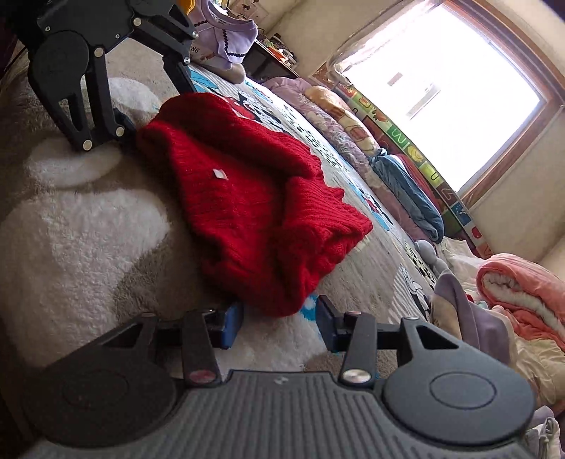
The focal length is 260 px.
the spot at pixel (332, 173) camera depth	0.65 m
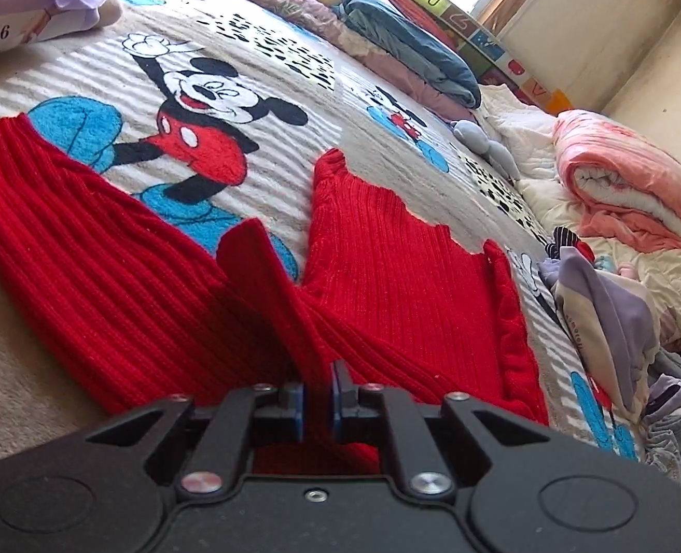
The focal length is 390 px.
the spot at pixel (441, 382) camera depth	0.20 m
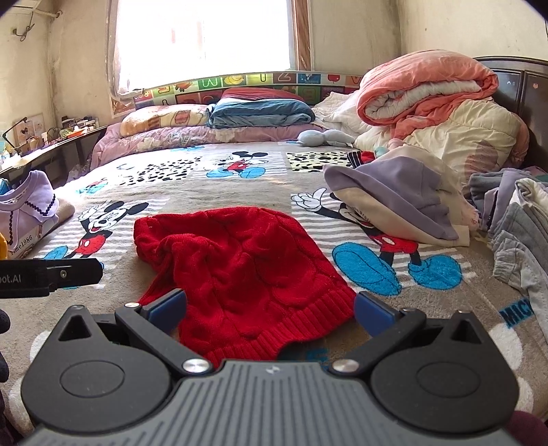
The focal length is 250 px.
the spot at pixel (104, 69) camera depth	1.42 m
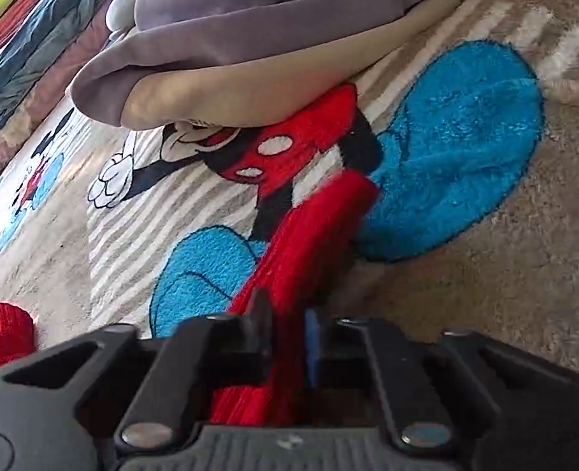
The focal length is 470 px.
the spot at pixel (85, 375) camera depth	0.07 m
